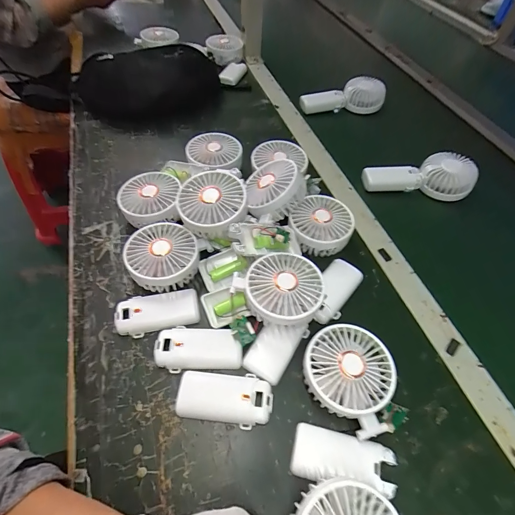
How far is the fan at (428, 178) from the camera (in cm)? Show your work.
Edges: (361, 176), (479, 176)
Real size ~ 19.7 cm
Size in pixels = 479 - 361 = 118 px
Focal length ~ 320 px
Depth = focal length * real size / size in pixels = 320 * 19.7 / 118 = 53.4 cm
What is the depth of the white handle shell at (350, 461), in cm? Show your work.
Edges: (290, 459), (396, 486)
Real size ~ 10.2 cm
Size in pixels = sqrt((396 - 290)**2 + (486 - 459)**2) = 109 px
Depth = focal length * real size / size in pixels = 320 * 10.2 / 109 = 29.9 cm
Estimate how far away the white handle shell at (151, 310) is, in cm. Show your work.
Edges: (113, 320), (199, 308)
Real size ~ 10.2 cm
Size in pixels = sqrt((199 - 113)**2 + (320 - 308)**2) = 87 px
Depth = focal length * real size / size in pixels = 320 * 10.2 / 87 = 37.5 cm
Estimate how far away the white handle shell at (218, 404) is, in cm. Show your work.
Edges: (178, 389), (272, 408)
Real size ~ 9.8 cm
Size in pixels = sqrt((272 - 178)**2 + (408 - 389)**2) = 96 px
Depth = focal length * real size / size in pixels = 320 * 9.8 / 96 = 32.7 cm
